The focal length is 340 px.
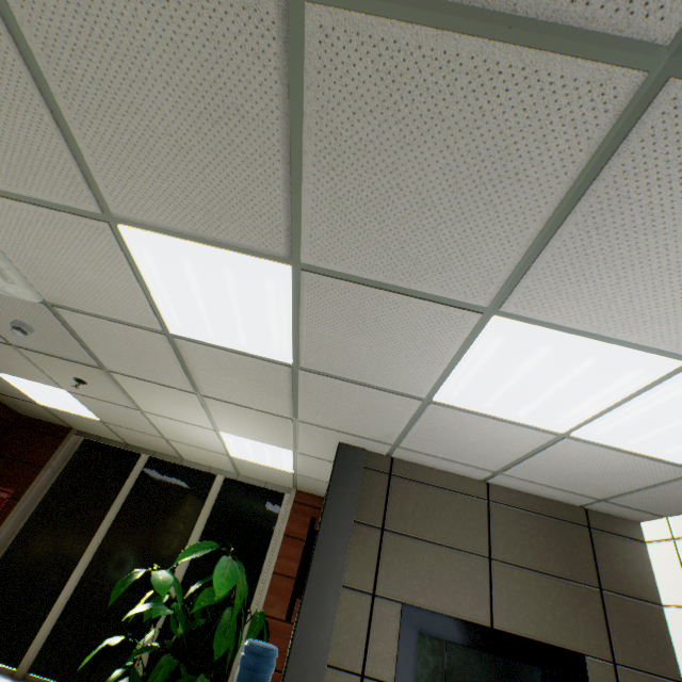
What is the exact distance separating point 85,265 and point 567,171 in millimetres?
2562

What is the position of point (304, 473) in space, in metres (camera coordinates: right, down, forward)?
(-0.52, 1.89, 4.85)

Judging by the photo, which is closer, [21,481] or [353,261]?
[353,261]

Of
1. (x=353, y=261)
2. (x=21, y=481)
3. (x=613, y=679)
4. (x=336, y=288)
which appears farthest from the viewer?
(x=21, y=481)

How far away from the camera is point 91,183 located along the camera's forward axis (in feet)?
5.37

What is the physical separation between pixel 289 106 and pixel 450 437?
8.55 feet

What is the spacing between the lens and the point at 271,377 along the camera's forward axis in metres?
2.77

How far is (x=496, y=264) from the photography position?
147 cm

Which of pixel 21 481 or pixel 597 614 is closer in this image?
pixel 597 614

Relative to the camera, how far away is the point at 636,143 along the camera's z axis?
1.03 m

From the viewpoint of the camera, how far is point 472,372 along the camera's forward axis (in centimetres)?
211

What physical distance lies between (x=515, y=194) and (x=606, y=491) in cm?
313

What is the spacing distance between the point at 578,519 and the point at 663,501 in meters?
0.73

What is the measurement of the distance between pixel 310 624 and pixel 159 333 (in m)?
2.56

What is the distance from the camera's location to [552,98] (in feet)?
3.26

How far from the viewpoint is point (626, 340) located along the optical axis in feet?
5.37

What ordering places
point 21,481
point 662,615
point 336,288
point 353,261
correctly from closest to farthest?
point 353,261
point 336,288
point 662,615
point 21,481

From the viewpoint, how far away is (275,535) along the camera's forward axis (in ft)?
18.0

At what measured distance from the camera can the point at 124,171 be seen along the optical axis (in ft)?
4.99

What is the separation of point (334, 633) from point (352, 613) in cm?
19

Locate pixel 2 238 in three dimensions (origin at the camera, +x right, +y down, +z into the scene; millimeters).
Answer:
(-2093, -636, 2109)

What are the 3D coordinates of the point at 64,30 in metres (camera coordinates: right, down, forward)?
(-0.92, -1.04, 1.14)

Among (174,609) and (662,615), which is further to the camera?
(174,609)
